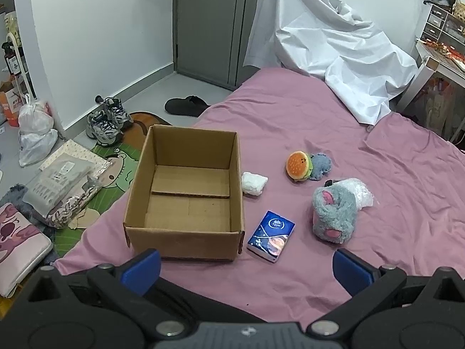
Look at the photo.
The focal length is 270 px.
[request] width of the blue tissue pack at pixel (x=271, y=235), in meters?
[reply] 0.051 meters
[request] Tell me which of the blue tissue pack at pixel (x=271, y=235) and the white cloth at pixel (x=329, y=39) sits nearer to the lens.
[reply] the blue tissue pack
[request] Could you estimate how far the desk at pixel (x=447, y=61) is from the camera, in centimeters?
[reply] The desk at pixel (x=447, y=61) sits about 62.2 centimeters away.
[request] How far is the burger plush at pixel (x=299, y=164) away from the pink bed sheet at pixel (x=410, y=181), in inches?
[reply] Roughly 10.9 inches.
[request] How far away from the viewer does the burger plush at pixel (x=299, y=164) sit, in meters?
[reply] Somewhere near 0.483 meters.
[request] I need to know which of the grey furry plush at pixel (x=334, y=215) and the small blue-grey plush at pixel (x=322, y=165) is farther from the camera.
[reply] I think the small blue-grey plush.
